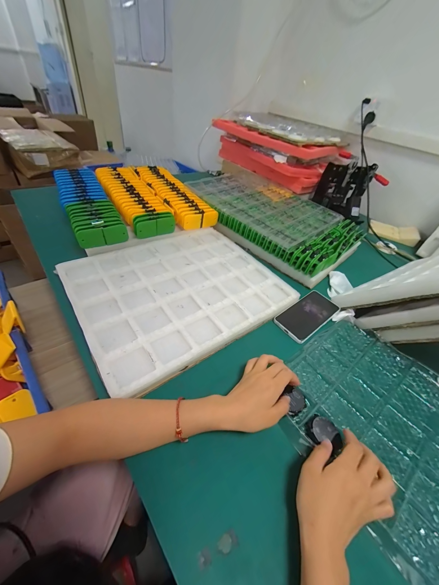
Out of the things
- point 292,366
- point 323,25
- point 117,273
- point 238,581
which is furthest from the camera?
point 323,25

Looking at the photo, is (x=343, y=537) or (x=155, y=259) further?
(x=155, y=259)

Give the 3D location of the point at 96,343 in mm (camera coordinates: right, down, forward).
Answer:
(-204, 84, 381)

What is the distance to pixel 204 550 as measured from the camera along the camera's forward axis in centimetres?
25.0

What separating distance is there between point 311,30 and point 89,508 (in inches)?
68.36

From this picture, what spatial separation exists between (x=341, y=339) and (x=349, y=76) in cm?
117.0

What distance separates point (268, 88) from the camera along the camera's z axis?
115.2 cm

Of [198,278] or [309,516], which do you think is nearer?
[309,516]

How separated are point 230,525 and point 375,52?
1507 millimetres

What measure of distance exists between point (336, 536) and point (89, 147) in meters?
2.43

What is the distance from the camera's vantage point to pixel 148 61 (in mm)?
1797

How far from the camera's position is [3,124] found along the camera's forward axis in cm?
154.1

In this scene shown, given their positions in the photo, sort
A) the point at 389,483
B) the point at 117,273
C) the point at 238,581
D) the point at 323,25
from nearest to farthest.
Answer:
the point at 238,581 < the point at 389,483 < the point at 117,273 < the point at 323,25

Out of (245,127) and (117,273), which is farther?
(245,127)

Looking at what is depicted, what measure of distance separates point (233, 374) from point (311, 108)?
1318mm

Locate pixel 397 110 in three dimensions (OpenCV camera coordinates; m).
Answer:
(0.670, -0.686, 0.864)

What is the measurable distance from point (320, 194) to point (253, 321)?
2.413 feet

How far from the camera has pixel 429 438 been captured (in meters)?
0.37

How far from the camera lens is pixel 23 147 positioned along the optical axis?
4.075ft

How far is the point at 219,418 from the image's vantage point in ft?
1.00

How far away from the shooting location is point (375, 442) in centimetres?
35.6

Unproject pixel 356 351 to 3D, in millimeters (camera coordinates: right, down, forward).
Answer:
(281, 122, 472)

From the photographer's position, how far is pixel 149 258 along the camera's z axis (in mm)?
565
